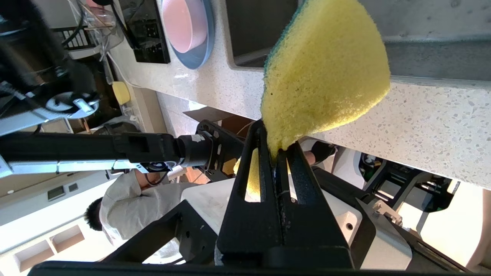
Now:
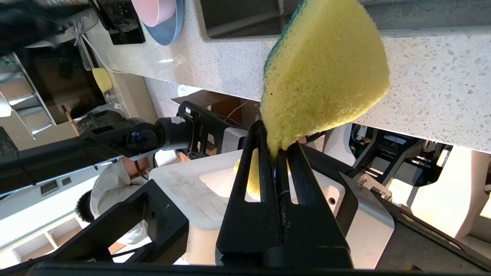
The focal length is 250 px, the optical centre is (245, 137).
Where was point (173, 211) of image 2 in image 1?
[207, 232]
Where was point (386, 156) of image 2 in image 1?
[396, 180]
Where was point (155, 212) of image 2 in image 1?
[190, 232]
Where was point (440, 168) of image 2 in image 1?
[451, 195]
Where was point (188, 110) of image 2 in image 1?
[206, 128]
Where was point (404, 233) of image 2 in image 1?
[421, 263]
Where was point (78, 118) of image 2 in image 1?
[95, 128]
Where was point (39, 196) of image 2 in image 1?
[45, 201]
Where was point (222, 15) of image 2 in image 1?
[248, 45]
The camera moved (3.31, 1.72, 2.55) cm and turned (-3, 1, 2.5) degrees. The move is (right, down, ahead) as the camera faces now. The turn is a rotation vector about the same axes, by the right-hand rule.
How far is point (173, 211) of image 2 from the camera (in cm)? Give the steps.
Match in image 1: (207, 232)
Lens distortion: small
With the camera's turn undone = (207, 232) rotated by (3, -1, -2.5) degrees = (207, 219)
Parallax in x = 207 - 173 = 34 px
Pixels from centre = 207 - 245 = -38 px
Depth = (focal length * move right - pixels from centre * move ahead) / parallax = (250 * 3.31 - (-38) * 2.55) / 34 = (827.5 - (-96.9)) / 34 = 924.4 / 34 = 27.2 cm
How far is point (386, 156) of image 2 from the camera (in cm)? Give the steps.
Match in image 1: (396, 180)
Lens distortion: small
With the camera's turn undone = (396, 180) rotated by (3, -1, -2.5) degrees = (391, 160)
Parallax in x = 391 - 386 = 5 px, too small to triangulate
Depth: about 87.7 cm
